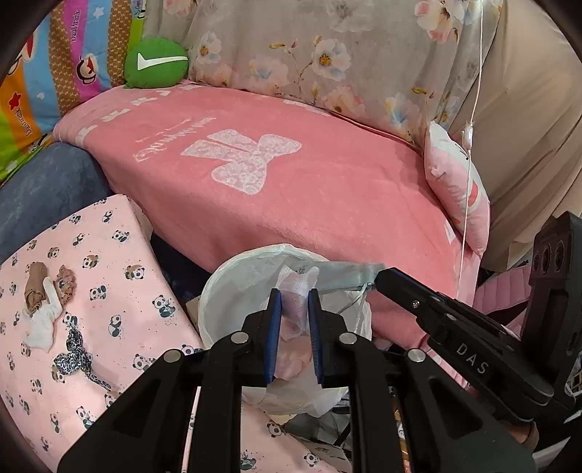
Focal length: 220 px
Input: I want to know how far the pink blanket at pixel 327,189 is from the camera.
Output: Looks like 0.459 metres.
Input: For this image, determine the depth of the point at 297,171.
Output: Close to 0.474 metres.
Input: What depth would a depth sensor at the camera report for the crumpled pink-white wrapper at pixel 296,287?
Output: Around 0.119 metres.
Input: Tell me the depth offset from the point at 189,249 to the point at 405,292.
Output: Close to -0.354 metres.
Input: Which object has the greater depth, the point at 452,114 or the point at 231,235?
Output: the point at 452,114
